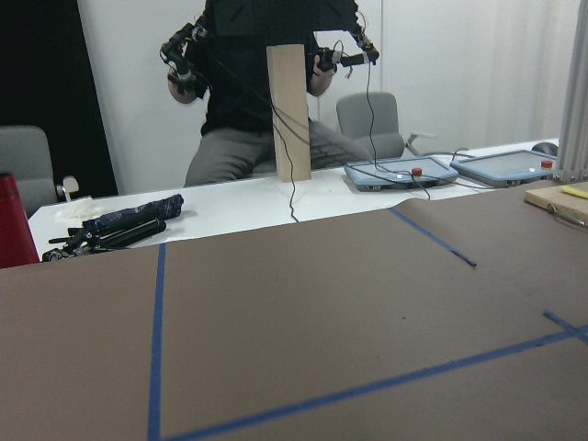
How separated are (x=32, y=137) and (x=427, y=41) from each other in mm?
2315

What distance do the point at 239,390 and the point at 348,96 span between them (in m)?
2.281

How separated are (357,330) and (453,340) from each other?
95 millimetres

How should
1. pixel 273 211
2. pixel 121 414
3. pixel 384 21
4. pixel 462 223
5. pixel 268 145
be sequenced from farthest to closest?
pixel 384 21 > pixel 268 145 > pixel 273 211 > pixel 462 223 > pixel 121 414

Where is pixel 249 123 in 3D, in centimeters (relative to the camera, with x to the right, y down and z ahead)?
(-17.1, -37.7, 162.0)

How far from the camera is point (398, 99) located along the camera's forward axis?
2.769 m

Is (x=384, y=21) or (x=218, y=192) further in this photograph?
(x=384, y=21)

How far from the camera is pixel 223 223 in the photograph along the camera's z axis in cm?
105.3

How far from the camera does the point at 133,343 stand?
0.457 meters

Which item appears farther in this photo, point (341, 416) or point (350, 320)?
point (350, 320)

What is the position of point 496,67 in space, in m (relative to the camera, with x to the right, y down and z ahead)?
(1.370, -1.055, 2.892)

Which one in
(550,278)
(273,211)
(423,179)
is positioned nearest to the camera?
(550,278)

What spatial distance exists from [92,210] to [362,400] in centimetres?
104.7

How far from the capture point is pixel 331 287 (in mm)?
538

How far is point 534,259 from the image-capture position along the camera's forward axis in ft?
1.860

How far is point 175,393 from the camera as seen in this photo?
1.259 ft

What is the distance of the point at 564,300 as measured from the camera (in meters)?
0.474

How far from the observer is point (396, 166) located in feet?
4.305

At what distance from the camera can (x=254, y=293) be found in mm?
536

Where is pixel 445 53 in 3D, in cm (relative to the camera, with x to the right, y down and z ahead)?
(97.3, -109.5, 276.0)

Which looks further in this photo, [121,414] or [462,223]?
[462,223]

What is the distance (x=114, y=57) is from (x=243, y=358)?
2.212 m

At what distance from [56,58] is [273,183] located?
4.747 feet
